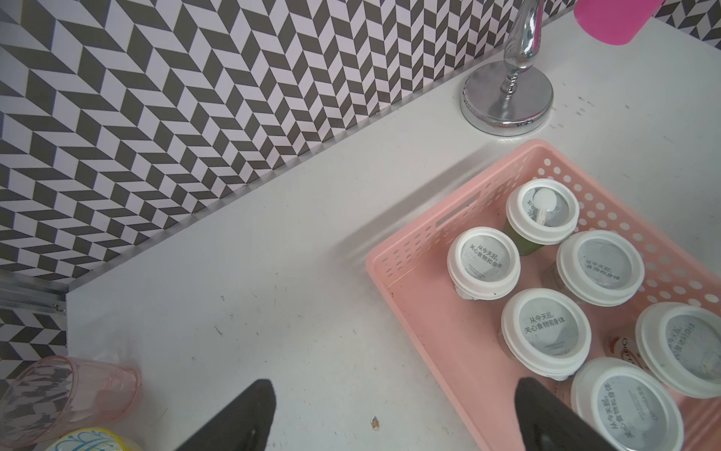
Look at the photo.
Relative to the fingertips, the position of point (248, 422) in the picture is lower.
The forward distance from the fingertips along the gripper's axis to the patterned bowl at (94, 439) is 0.069 m.
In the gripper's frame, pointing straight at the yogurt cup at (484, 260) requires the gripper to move down.
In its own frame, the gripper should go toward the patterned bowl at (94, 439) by 0.267 m left and 0.173 m down.
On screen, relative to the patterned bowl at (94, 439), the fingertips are higher.
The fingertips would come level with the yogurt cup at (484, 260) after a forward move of 0.165 m.
